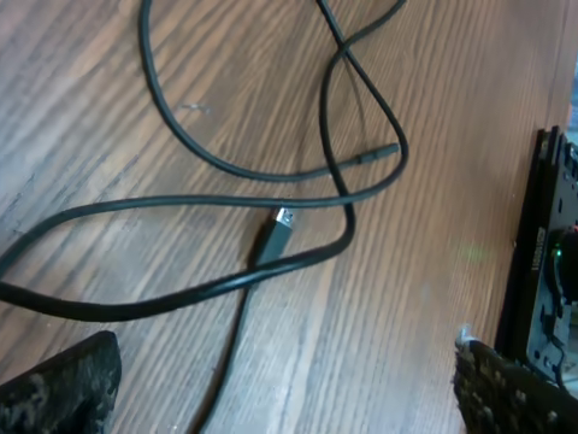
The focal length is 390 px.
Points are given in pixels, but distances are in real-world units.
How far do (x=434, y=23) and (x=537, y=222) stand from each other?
20.6cm

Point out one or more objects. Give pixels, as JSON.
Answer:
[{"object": "cables", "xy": [272, 239]}]

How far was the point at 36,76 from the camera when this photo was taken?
15.8 cm

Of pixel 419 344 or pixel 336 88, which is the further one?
pixel 419 344

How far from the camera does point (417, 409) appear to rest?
274 mm

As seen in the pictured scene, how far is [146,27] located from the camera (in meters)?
0.182

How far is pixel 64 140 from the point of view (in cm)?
16.2

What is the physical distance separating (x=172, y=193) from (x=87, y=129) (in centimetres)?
4.5

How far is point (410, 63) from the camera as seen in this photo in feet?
0.980

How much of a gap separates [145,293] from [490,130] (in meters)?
0.335

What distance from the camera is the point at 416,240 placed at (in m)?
0.287

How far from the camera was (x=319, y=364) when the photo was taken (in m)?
0.228

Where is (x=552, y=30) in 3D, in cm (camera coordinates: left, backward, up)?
(-31.8, -46.5, 22.5)

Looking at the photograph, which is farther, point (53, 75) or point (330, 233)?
point (330, 233)

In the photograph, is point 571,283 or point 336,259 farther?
point 571,283

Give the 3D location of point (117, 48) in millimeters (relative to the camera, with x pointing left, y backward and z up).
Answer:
(77, -176, 76)

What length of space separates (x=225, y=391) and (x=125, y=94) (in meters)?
0.149

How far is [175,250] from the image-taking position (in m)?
0.185
